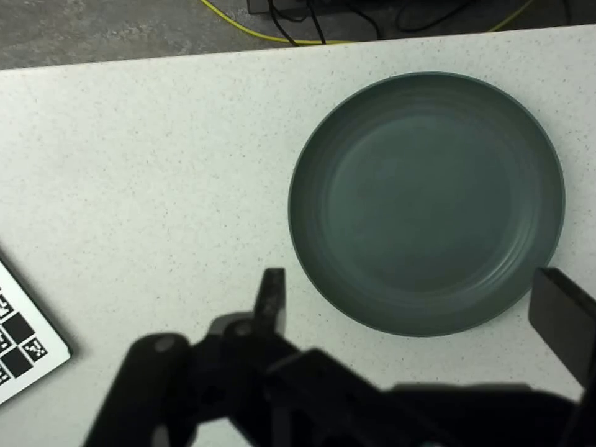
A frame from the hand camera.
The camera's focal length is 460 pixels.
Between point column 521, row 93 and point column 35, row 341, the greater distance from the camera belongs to point column 35, row 341.
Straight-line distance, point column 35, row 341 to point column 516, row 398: 58.8 cm.
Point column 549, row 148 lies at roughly 40.5 cm from the camera.
